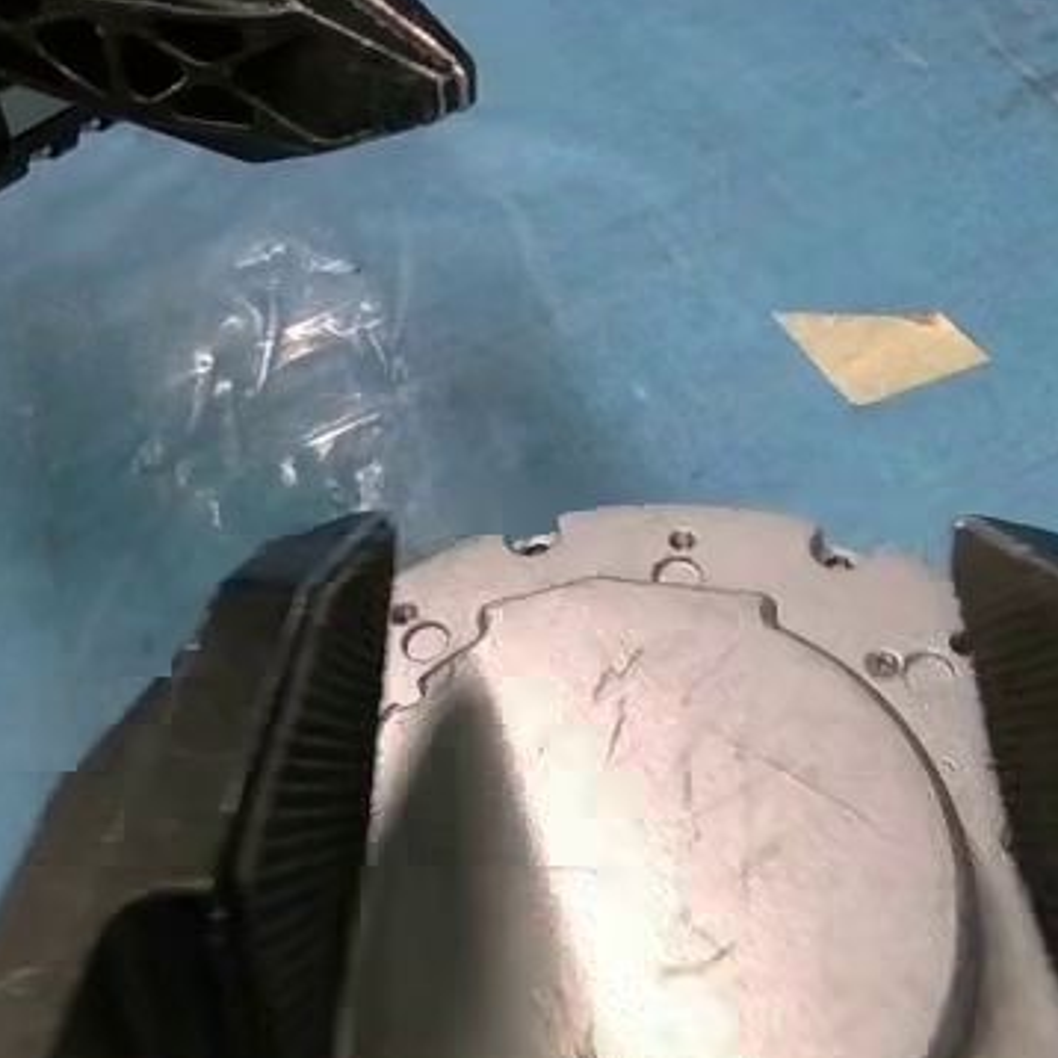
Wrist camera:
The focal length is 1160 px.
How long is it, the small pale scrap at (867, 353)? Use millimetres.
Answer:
29 millimetres
